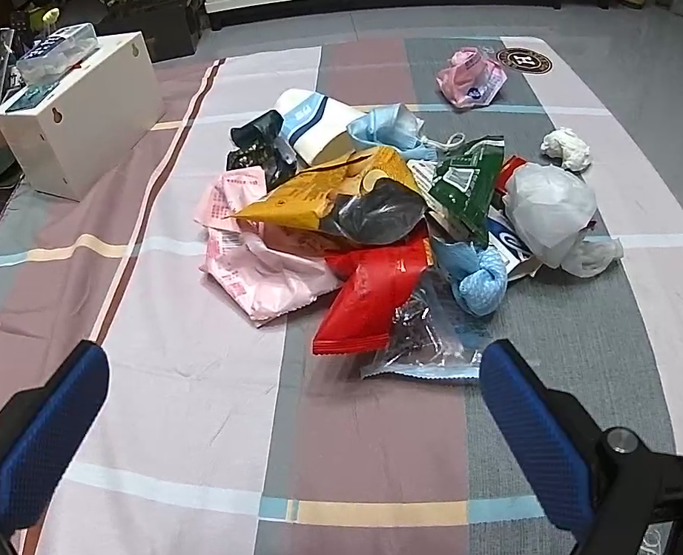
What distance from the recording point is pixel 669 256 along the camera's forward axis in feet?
1.110

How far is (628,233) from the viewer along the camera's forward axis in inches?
14.15

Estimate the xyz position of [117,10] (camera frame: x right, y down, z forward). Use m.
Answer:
(-0.961, -1.144, 1.553)

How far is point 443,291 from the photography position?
1.024 feet

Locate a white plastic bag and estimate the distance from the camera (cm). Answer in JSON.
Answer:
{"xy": [547, 202], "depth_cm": 29.0}

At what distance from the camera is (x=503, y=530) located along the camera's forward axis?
0.760ft

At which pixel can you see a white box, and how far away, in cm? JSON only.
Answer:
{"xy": [73, 118], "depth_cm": 39.1}

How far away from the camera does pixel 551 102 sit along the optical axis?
49.4cm

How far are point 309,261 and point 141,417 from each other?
0.164 meters

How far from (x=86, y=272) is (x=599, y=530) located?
0.415 m

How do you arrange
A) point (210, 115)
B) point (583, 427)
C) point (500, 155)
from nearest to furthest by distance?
point (583, 427)
point (500, 155)
point (210, 115)

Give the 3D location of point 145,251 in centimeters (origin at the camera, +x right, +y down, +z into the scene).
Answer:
(-17.7, -2.1, 38.6)

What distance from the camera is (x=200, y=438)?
11.04 inches

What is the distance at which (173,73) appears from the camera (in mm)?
609

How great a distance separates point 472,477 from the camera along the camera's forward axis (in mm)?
256

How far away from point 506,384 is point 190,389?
0.835ft

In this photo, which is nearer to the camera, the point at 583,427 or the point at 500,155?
the point at 583,427

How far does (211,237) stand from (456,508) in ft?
0.907

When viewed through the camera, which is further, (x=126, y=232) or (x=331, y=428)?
(x=126, y=232)
